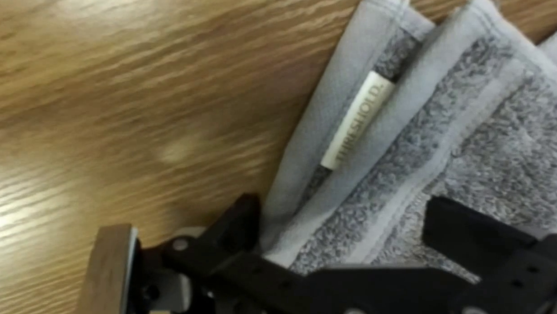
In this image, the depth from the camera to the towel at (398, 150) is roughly 133 mm.
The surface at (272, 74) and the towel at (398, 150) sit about 59 mm from each other.
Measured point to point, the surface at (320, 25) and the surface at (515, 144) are 93 mm apart.
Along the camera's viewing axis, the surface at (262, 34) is 118 mm out.
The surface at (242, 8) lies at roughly 114 mm from the camera.
